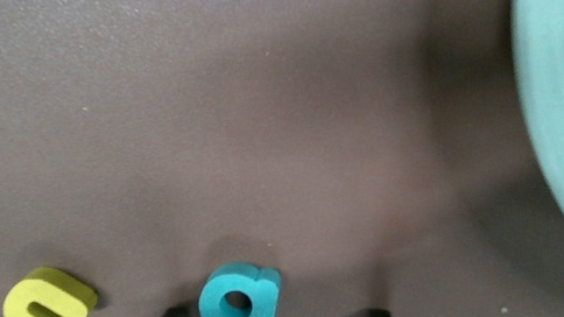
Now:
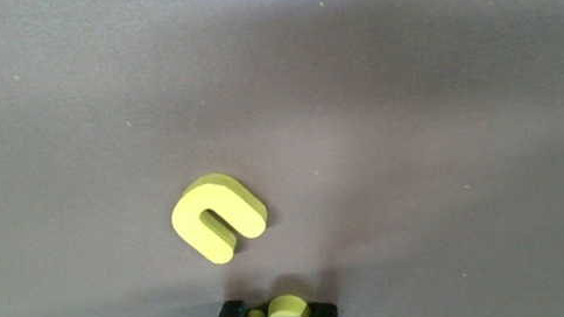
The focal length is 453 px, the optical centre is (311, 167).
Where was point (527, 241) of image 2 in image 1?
[346, 289]
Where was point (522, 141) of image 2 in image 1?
[306, 198]
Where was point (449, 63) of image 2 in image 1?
[214, 140]
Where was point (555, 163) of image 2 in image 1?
[344, 213]
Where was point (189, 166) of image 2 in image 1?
[18, 264]
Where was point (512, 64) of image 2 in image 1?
[271, 132]
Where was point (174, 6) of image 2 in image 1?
out of view
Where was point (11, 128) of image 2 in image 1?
out of view
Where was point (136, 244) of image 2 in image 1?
out of view
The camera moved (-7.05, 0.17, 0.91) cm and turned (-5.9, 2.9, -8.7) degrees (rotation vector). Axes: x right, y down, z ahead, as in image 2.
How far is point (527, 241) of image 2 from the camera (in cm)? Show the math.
Same point in image 1: (346, 289)
Lens distortion: small
With the camera's turn undone = (346, 289) rotated by (5.9, -2.9, 8.7) degrees = (308, 242)
Shift in x = 308 - 527 = -219 px
Pixels from centre = 308 - 311 = -3 px
Depth = (focal length * move right - pixels from centre * move ahead) / shift = (453 * (-7.05) - (-3) * 0.91) / (-219) = (-3193.65 - (-2.73)) / (-219) = -3190.92 / (-219) = 14.6 cm
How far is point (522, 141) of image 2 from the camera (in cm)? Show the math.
Same point in image 1: (306, 198)
Lens distortion: small
With the camera's turn undone = (306, 198) rotated by (5.9, -2.9, 8.7) degrees = (282, 149)
Shift in x = 282 - 522 = -240 px
Pixels from centre = 282 - 311 = -29 px
Depth = (focal length * move right - pixels from centre * move ahead) / shift = (453 * (-7.05) - (-29) * 0.91) / (-240) = (-3193.65 - (-26.39)) / (-240) = -3167.26 / (-240) = 13.2 cm
